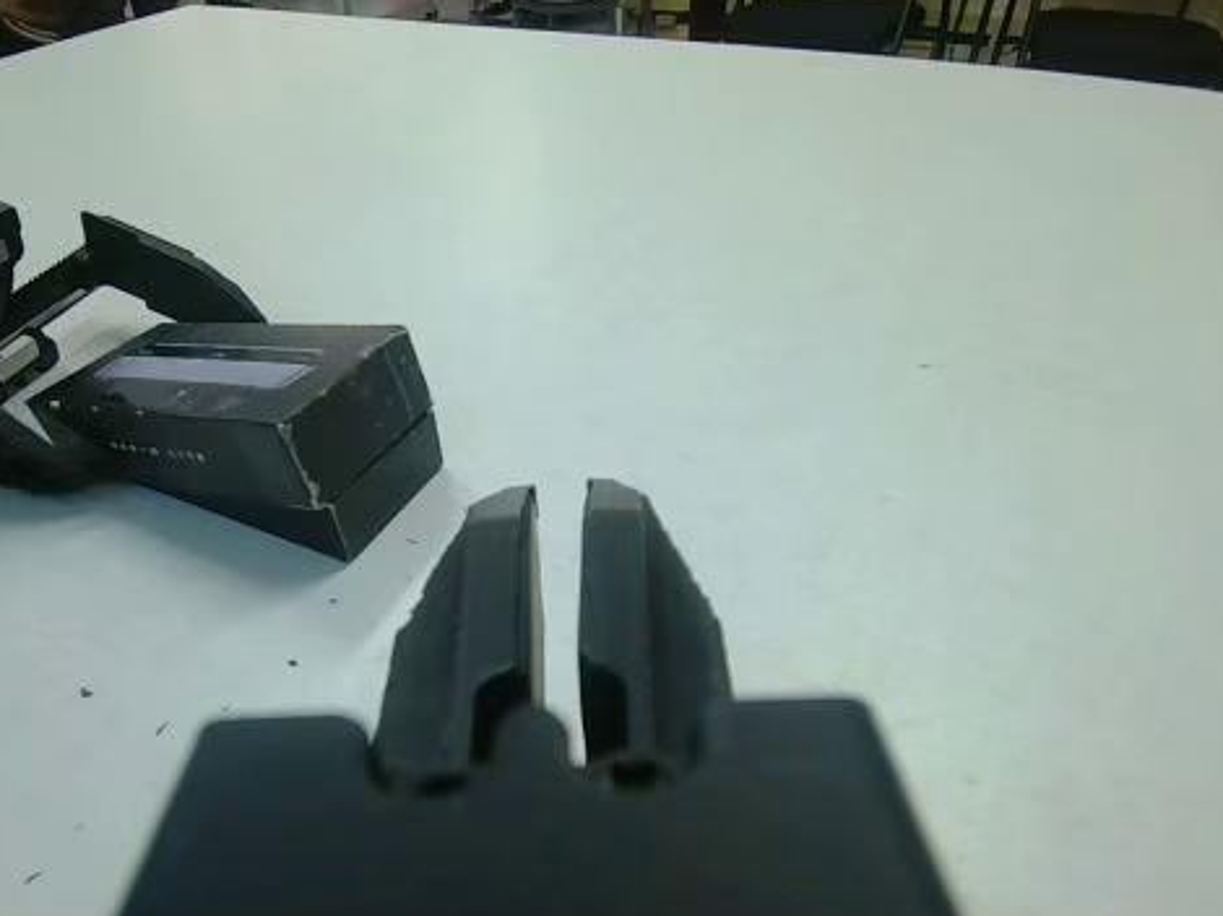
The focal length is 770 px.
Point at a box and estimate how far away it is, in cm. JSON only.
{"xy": [297, 430], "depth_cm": 18.0}
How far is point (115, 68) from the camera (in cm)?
61.9
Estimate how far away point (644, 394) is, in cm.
24.9
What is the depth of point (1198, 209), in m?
0.34
